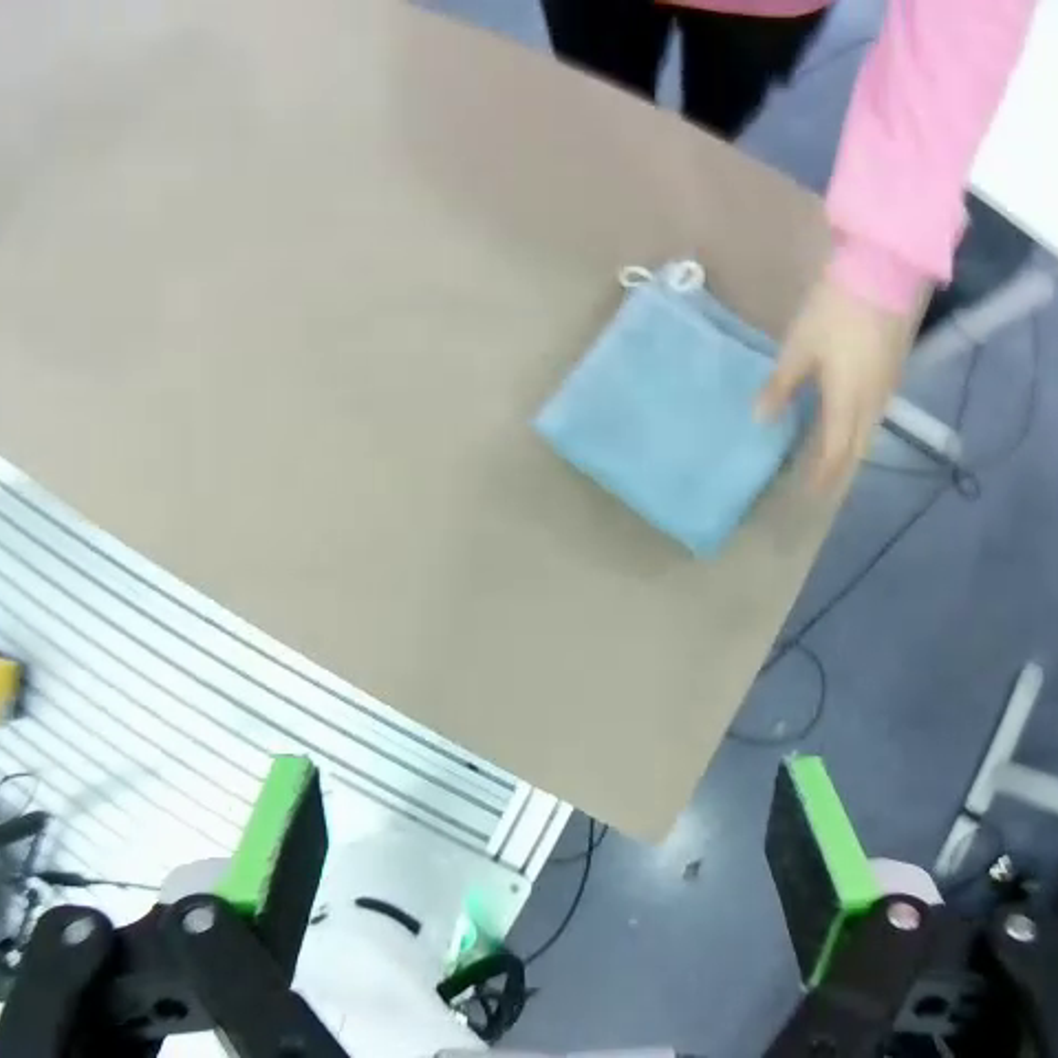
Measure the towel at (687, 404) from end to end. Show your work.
Real size ≈ 17.9 cm
Endpoints: (598, 338), (776, 469)
Apparent size = √((776 - 598)² + (469 - 338)²) = 221 px
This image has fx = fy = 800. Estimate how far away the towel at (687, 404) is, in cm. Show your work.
Distance = focal length × real size / apparent size = 800 × 17.9 / 221 = 64.8 cm
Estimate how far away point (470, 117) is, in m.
0.674
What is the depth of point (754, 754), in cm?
156.0
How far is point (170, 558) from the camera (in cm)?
64.0
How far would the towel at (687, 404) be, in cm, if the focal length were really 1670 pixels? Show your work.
Distance = focal length × real size / apparent size = 1670 × 17.9 / 221 = 135.3 cm
